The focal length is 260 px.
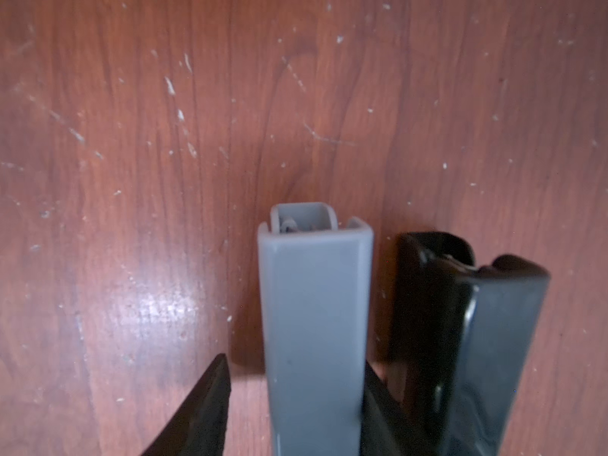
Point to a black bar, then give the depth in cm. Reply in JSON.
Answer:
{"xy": [490, 335], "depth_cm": 6.9}

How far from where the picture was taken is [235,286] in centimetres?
9.6

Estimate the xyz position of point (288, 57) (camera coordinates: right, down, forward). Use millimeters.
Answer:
(-5, -52, 83)

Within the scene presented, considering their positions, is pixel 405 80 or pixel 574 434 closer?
pixel 405 80

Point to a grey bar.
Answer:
(314, 335)

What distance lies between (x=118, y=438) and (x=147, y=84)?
0.127 meters

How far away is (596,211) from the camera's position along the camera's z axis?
0.112 m

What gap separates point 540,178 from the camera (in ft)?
0.345

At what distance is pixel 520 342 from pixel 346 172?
67 mm

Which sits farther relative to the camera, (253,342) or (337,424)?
(253,342)

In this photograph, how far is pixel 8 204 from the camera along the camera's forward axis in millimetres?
79

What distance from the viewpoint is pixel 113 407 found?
9.8 centimetres

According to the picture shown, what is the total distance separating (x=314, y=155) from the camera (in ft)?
0.298

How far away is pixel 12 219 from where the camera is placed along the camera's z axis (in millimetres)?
80

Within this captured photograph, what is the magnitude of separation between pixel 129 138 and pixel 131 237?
0.031 m

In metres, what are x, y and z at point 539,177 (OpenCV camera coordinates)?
(0.093, -0.019, 0.105)

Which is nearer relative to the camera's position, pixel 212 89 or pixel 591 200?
pixel 212 89

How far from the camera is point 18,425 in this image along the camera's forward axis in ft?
0.308

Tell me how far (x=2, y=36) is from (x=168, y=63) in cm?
4.6
